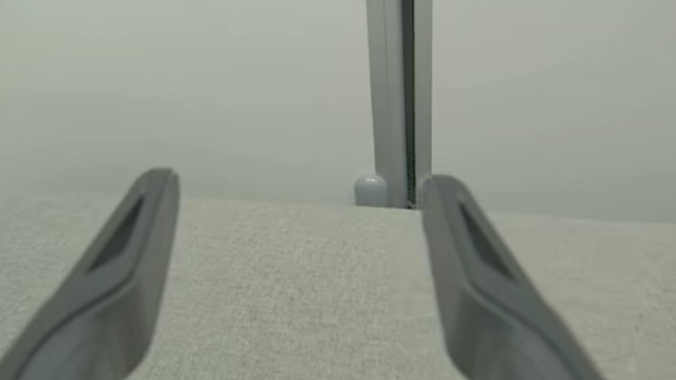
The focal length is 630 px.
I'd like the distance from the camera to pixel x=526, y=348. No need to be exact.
8 centimetres.

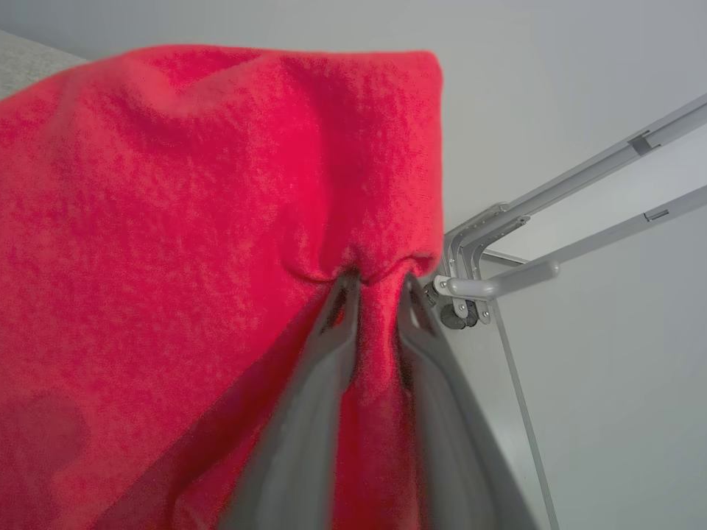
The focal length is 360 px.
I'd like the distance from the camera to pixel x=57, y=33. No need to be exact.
38 centimetres.

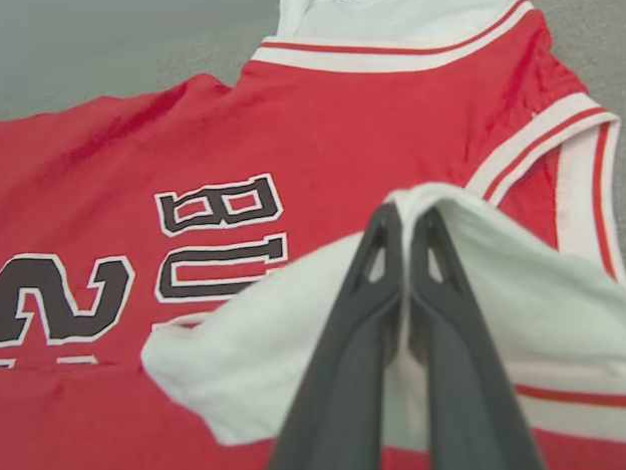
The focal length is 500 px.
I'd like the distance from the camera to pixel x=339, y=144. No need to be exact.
23 centimetres.

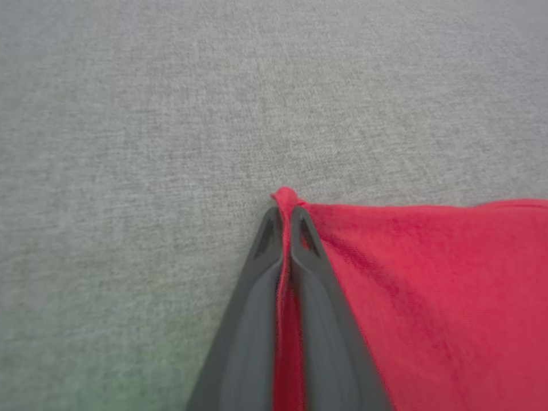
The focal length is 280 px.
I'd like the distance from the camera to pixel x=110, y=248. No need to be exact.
9 centimetres.

